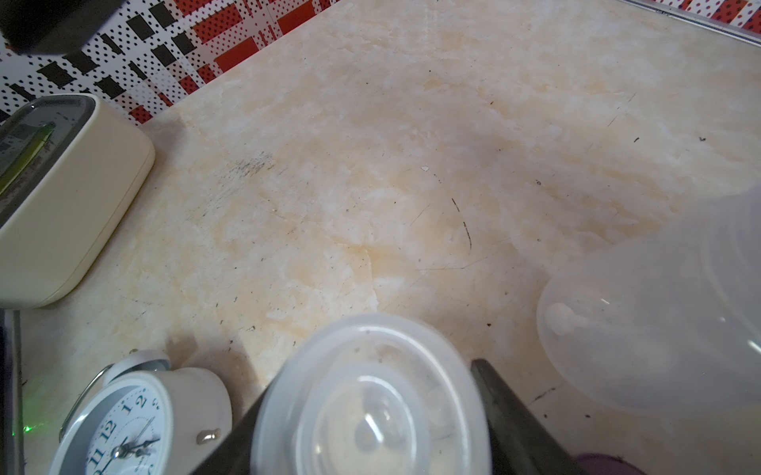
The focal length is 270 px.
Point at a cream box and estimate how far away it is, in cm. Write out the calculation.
Position in the image: (81, 196)
Endpoints: (77, 94), (77, 284)
Span in pixels = 284 - 94 = 190 px
Actual span: about 17.8 cm
Depth = focal length * actual span / span in pixels = 270 * 17.8 / 190 = 25.3 cm
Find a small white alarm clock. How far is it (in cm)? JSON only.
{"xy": [124, 431], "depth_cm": 15.8}
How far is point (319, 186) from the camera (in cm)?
26.6
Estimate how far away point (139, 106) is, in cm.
38.9
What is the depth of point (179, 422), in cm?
15.0
